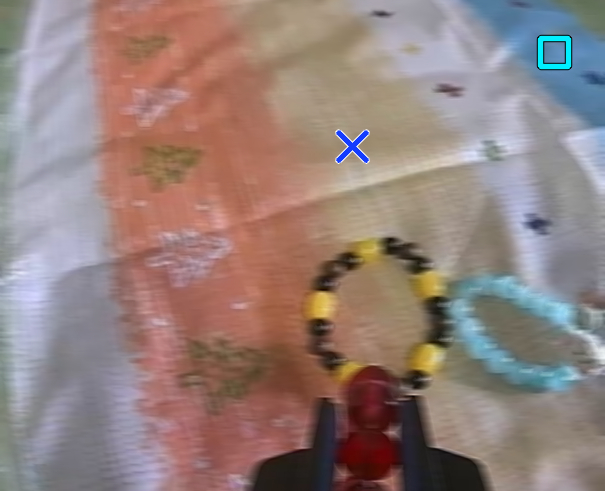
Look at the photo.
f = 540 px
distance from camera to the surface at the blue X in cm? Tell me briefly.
Roughly 31.9 centimetres from the viewpoint.
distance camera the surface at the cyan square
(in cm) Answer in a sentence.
The depth is 39.1 centimetres.
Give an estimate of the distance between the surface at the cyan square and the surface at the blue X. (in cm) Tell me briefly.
21.8 centimetres or so.
